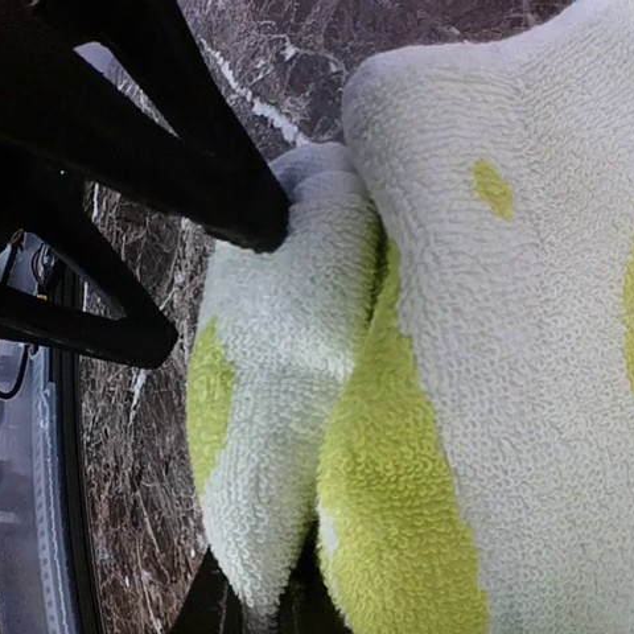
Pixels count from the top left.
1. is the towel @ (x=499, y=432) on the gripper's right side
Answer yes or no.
yes
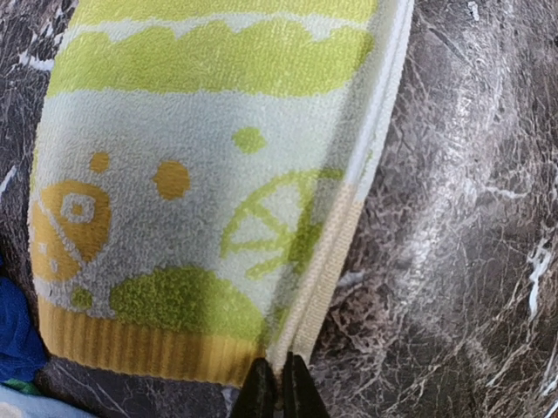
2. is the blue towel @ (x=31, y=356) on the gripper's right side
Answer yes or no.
no
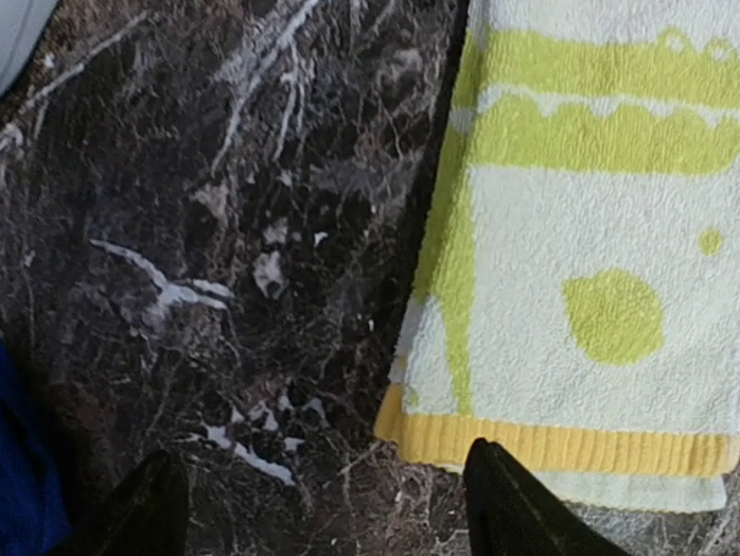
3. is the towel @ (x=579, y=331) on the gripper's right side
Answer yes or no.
yes
